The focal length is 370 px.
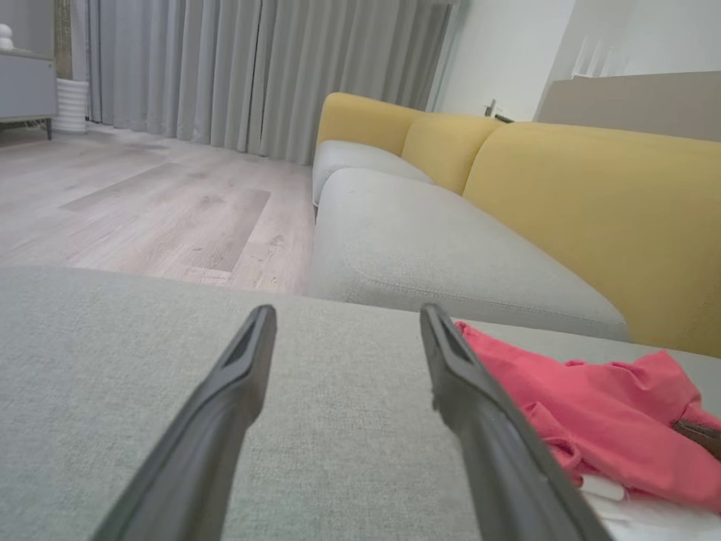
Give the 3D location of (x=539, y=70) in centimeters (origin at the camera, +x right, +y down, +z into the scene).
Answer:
(83.9, -94.0, 176.4)

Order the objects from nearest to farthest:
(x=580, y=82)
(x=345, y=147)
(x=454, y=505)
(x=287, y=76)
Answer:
(x=454, y=505) < (x=580, y=82) < (x=345, y=147) < (x=287, y=76)

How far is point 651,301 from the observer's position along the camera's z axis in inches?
27.62

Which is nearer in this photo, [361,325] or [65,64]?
[361,325]

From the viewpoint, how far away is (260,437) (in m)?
0.199

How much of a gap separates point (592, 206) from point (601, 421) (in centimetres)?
83.5

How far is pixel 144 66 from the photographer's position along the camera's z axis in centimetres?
305.7

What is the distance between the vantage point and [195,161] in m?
2.585

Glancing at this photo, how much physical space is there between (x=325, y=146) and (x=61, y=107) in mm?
1839

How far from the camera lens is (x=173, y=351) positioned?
253 mm

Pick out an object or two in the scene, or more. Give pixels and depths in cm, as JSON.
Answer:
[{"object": "garment", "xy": [585, 405], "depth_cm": 24.0}]

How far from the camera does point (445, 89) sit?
9.913 ft

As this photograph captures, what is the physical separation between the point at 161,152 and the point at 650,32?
112.02 inches

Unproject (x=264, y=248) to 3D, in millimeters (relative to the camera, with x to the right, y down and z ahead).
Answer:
(-375, -87, 1425)

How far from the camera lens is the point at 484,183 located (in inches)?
57.63

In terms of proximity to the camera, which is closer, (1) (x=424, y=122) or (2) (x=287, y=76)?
(1) (x=424, y=122)

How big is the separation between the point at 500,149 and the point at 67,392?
148.2 centimetres

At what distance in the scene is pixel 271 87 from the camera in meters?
3.258
